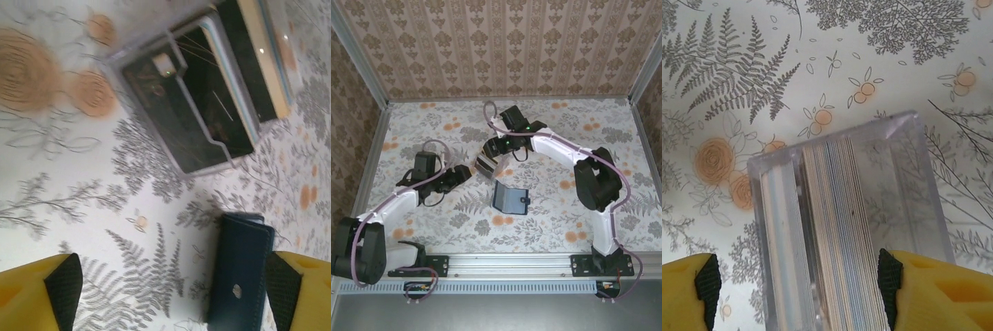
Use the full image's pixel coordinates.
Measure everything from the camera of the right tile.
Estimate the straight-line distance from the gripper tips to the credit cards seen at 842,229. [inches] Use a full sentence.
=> Distance from the claw tips to the credit cards seen at 842,229 is estimated at 1.6 in.
